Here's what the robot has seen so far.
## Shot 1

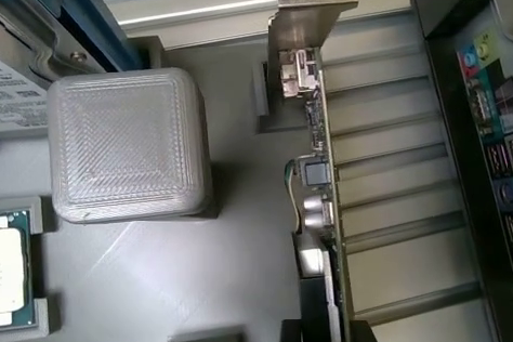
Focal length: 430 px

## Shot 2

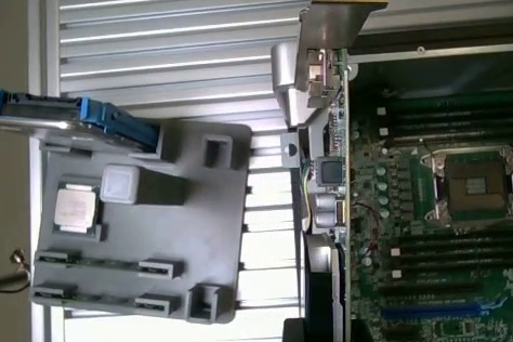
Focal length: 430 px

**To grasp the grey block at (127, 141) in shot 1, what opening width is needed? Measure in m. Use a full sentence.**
Edge to edge, the grey block at (127, 141) in shot 1 spans 0.029 m.

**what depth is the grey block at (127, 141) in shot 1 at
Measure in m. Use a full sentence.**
The grey block at (127, 141) in shot 1 appears at a camera distance of 0.078 m.

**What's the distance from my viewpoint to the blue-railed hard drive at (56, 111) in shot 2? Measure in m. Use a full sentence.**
Looking through the camera, the blue-railed hard drive at (56, 111) in shot 2 is about 0.307 m away.

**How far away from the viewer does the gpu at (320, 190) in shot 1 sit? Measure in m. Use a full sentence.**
Measured from the camera, the gpu at (320, 190) in shot 1 is 0.137 m away.

